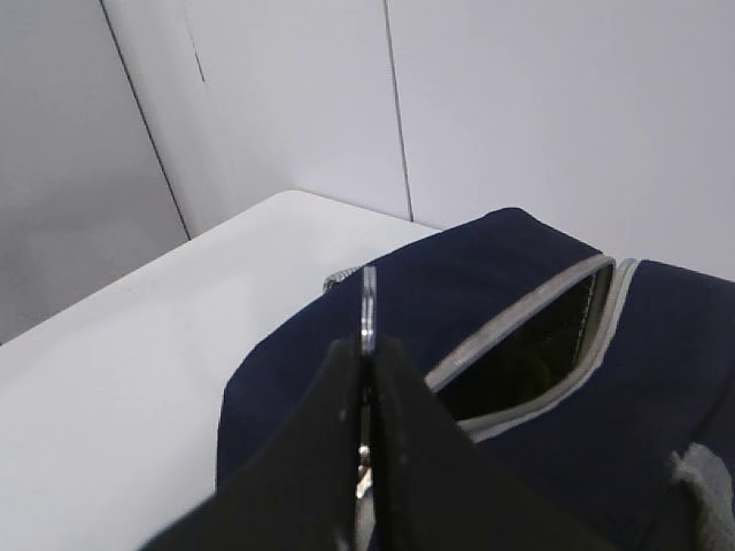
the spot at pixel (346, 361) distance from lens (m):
0.103
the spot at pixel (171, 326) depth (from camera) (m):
0.619
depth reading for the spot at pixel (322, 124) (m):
0.792
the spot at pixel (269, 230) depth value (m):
0.802
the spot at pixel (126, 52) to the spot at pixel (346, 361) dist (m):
1.180
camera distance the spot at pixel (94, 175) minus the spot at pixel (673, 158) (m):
0.663
